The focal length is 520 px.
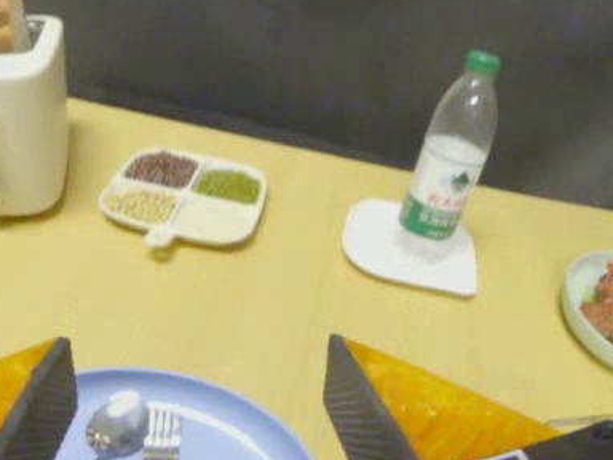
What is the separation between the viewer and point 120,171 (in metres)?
0.529

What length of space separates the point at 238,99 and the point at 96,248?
39.2cm

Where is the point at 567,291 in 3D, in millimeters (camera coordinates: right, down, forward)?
(260, 80, 474)

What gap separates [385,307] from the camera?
45.8cm

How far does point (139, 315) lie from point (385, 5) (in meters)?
0.536

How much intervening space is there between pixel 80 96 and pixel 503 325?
0.721 meters

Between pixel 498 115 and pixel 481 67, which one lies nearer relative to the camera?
pixel 481 67

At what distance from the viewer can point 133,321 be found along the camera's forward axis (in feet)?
1.263

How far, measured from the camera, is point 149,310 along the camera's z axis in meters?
0.399

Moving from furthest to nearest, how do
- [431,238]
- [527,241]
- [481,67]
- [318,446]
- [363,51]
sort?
[363,51] > [527,241] > [431,238] > [481,67] > [318,446]

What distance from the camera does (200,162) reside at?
1.913 feet

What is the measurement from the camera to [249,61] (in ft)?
2.303

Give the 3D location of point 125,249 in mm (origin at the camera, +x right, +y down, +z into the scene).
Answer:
(-161, 24, 451)

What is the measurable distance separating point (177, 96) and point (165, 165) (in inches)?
9.37

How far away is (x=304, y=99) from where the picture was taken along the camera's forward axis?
2.382 ft

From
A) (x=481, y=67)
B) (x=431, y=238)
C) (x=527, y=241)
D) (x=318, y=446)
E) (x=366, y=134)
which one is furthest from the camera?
(x=366, y=134)

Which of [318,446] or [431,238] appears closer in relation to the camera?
[318,446]

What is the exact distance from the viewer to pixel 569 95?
663 mm

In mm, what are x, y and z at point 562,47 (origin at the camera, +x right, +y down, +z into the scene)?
(369, -267, 625)

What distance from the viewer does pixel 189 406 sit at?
1.055 feet

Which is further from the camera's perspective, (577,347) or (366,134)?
(366,134)

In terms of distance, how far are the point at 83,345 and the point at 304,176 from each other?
1.171ft

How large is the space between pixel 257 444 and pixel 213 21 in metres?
0.623
